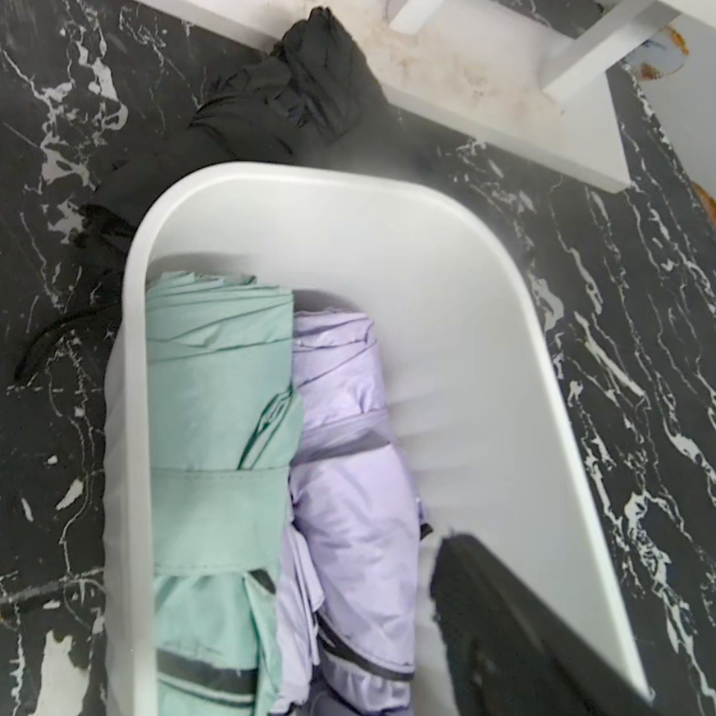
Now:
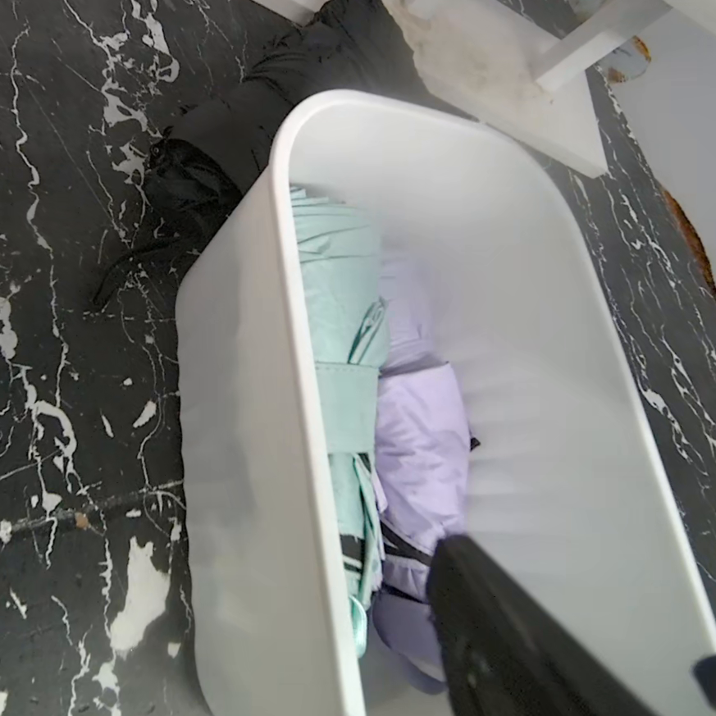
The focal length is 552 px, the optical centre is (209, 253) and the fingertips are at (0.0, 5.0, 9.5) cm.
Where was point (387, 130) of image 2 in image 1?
[296, 198]
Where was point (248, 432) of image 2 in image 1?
[131, 540]
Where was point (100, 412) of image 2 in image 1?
[20, 495]
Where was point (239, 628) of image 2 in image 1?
out of view
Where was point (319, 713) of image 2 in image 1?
out of view
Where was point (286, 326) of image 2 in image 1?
[134, 444]
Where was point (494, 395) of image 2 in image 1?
[447, 475]
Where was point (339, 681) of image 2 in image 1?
out of view
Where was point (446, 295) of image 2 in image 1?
[398, 361]
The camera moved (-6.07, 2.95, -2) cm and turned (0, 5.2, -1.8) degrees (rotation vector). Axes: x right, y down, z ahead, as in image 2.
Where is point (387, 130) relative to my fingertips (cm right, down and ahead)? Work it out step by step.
In image 1: (296, 198)
Lens distortion: small
Corrected for the turn = (296, 198) rotated by (0, -5.2, 1.8) degrees = (247, 201)
Disparity in x = 247 - 387 = -140 px
Pixels from centre = 247 - 209 = 38 px
Depth = (focal length · move right - pixels from centre · move ahead) / disparity = (552 · (-6.07) - 38 · (-2)) / (-140) = (-3350.64 - (-76)) / (-140) = -3274.64 / (-140) = 23.4 cm
Right of the camera ≈ 7.6 cm
Down from the camera ≈ -4.9 cm
From the fingertips = (right, down, depth) - fingertips = (7.6, -4.9, 23.4) - (0.0, 5.0, 9.5) = (7.6, -9.9, 13.9) cm
Between the fingers? no
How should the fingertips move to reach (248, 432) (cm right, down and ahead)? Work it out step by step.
In image 1: (131, 540)
Lens distortion: small
Corrected for the turn = (131, 540) rotated by (0, -5.2, 1.8) degrees = (70, 542)
Disparity in x = 70 - 248 = -178 px
Pixels from centre = 70 - 209 = -139 px
Depth = (focal length · move right - pixels from centre · move ahead) / disparity = (552 · (-6.07) - (-139) · (-2)) / (-178) = (-3350.64 - 278) / (-178) = -3628.64 / (-178) = 20.4 cm
Right of the camera ≈ 1.5 cm
Down from the camera ≈ 6.2 cm
From the fingertips = (right, down, depth) - fingertips = (1.5, 6.2, 20.4) - (0.0, 5.0, 9.5) = (1.5, 1.2, 10.9) cm
Between the fingers? no
